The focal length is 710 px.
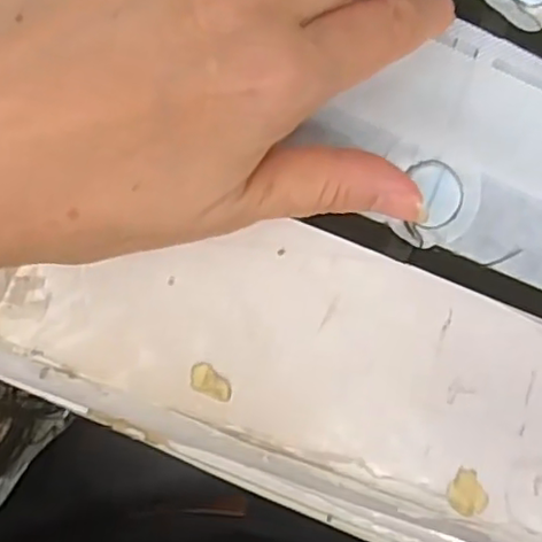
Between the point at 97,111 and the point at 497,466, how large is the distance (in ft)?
0.569

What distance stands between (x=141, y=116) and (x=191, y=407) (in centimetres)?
10.0

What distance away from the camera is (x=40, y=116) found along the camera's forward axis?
159mm

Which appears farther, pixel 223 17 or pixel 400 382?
pixel 400 382

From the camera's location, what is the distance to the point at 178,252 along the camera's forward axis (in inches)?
8.79

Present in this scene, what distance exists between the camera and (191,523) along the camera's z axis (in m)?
0.407

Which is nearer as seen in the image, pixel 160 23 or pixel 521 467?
pixel 160 23

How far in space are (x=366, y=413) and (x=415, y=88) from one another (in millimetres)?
108

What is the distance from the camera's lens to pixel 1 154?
0.517 ft

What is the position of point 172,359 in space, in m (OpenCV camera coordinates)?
(-0.029, 0.026, 0.225)

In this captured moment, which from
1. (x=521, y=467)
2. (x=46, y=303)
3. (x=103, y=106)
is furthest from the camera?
(x=521, y=467)

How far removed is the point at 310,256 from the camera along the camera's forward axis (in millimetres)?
229

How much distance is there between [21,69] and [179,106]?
0.116 ft

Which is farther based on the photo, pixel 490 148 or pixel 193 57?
pixel 490 148

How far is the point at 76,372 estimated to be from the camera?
0.728 ft

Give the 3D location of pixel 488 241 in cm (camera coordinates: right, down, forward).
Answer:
(7.4, -1.0, 23.5)

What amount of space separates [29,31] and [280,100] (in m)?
0.060

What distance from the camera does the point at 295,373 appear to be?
0.755 ft

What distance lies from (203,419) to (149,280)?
0.046 metres

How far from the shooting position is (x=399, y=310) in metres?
0.234

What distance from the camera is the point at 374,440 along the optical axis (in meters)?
0.235

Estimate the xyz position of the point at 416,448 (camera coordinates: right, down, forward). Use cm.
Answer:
(4.8, 5.8, 23.7)

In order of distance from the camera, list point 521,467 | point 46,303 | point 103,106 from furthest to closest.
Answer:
1. point 521,467
2. point 46,303
3. point 103,106
